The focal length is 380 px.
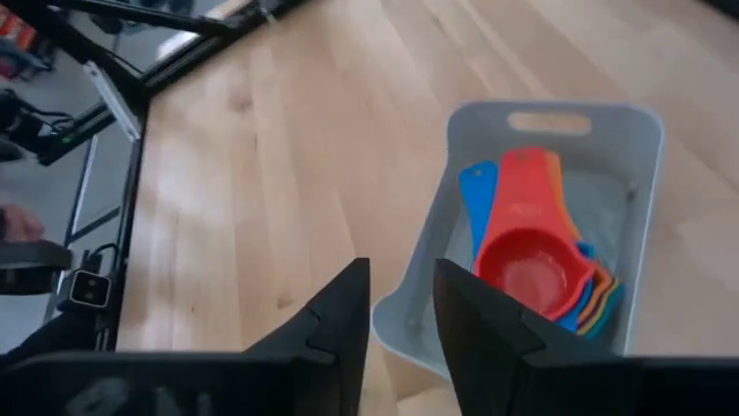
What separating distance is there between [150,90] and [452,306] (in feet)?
2.678

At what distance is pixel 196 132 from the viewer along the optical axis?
600 mm

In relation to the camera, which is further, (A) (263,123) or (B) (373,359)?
(A) (263,123)

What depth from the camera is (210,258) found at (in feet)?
1.489

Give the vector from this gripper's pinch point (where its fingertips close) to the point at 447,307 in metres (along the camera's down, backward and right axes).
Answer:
(0.005, 0.020, 0.009)

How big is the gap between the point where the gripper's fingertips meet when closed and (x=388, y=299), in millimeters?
159

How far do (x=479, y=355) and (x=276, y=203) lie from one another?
39.9cm

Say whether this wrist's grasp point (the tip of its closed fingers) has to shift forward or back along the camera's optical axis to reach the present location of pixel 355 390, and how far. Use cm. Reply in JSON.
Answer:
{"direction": "back", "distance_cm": 3.4}

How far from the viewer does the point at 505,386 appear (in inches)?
2.45

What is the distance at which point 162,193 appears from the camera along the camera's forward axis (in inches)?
22.24

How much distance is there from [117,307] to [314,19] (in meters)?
0.512

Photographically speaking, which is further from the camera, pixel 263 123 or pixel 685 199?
pixel 263 123

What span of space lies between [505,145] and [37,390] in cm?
33.1

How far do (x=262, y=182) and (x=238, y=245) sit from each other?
87 mm

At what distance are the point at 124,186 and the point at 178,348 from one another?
0.344m

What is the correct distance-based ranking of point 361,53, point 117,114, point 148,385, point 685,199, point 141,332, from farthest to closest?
point 117,114 → point 361,53 → point 141,332 → point 685,199 → point 148,385

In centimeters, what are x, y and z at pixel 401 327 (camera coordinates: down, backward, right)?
(8.7, -27.6, 2.5)

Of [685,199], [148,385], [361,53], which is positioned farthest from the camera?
[361,53]

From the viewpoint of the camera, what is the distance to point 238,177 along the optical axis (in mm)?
503

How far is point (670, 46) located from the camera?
0.326m

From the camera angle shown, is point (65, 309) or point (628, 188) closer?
point (628, 188)

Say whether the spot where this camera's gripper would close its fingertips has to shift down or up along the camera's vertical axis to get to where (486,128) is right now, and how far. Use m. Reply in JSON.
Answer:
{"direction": "up", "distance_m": 0.085}

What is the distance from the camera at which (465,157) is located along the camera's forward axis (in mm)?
328

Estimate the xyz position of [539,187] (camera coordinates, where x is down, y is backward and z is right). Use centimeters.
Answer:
(-1.4, -24.8, 11.5)

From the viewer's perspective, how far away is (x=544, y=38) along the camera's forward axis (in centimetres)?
38.9

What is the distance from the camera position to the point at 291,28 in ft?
2.035

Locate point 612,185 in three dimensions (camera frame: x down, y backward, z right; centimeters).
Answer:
(-1.8, -29.2, 19.3)
